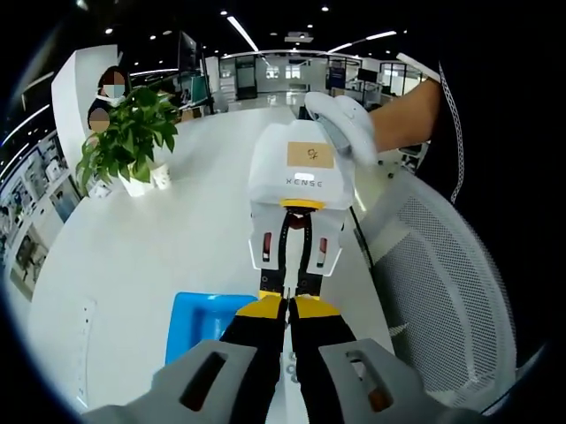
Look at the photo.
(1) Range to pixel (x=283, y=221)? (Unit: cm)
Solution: 16.2 cm
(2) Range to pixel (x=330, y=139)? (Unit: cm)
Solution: 10.1 cm
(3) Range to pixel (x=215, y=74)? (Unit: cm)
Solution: 410.0 cm
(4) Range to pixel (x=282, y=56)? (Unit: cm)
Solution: 394.2 cm
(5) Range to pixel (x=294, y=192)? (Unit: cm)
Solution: 10.0 cm
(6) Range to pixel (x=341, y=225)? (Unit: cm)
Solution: 16.0 cm
